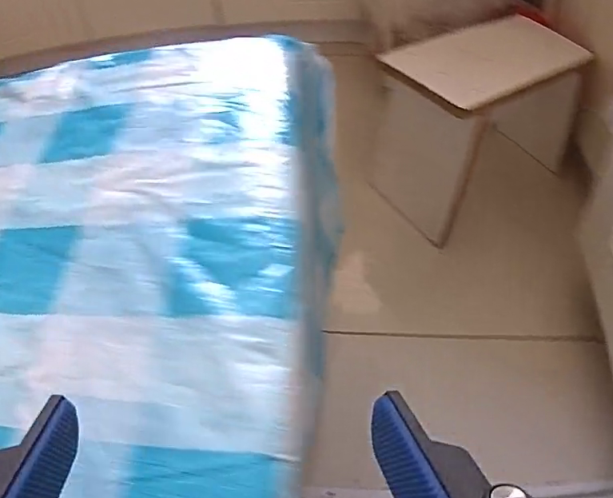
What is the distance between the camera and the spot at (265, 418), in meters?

0.169 m

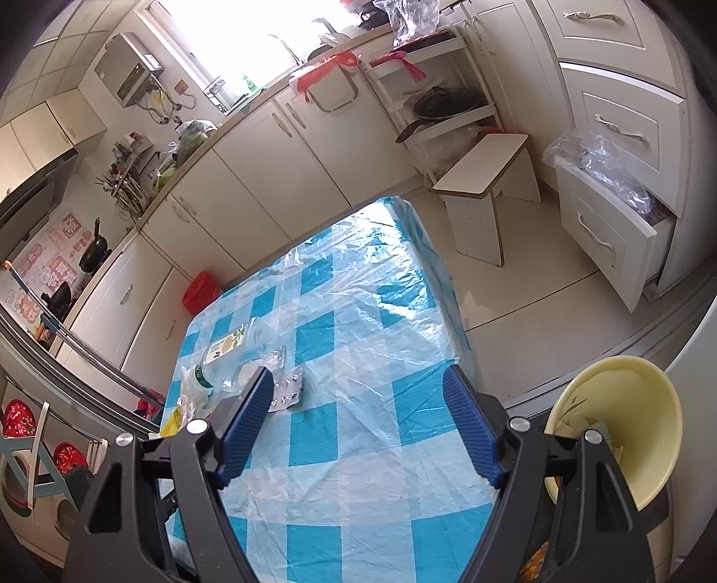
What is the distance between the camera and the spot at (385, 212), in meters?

0.390 m

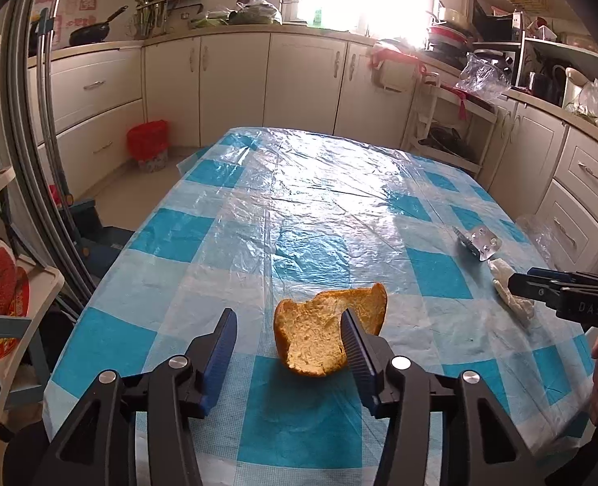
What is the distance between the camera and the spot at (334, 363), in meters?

0.103 m

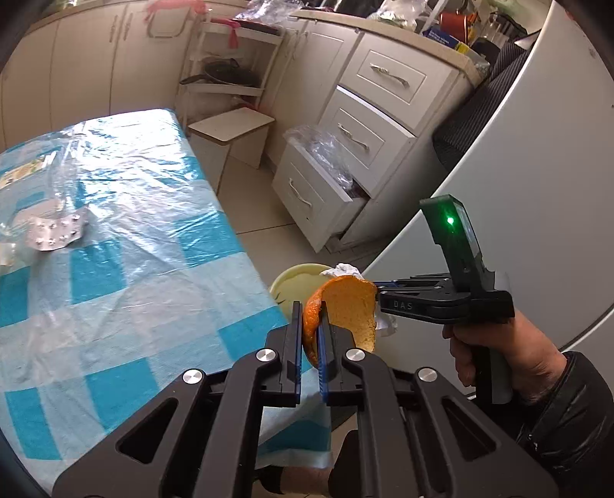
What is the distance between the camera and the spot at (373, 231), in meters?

0.845 m

